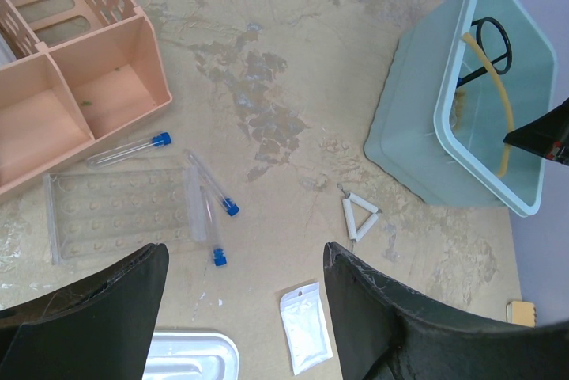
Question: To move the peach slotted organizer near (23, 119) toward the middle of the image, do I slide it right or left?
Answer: right

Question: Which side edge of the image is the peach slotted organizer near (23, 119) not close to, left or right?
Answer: right

